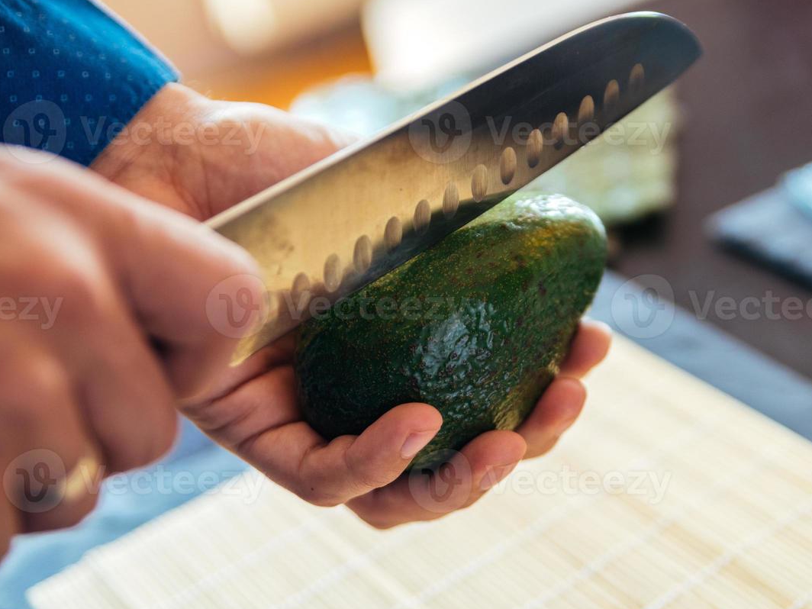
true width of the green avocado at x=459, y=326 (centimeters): 6.3
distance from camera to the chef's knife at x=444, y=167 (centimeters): 44.8
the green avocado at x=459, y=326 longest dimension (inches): 4.4
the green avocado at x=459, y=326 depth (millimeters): 452
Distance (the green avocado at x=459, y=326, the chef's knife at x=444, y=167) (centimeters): 4.9
